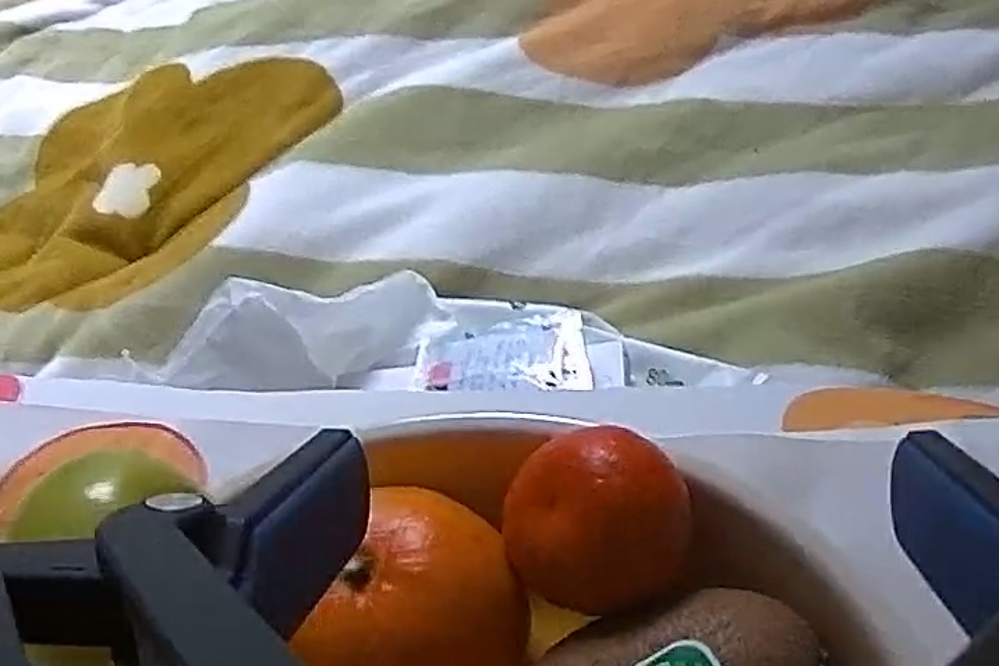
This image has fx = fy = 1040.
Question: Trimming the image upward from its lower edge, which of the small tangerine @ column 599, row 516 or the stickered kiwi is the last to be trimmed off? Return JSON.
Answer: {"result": "the small tangerine"}

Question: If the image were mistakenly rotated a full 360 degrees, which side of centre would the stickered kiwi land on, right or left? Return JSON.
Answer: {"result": "right"}

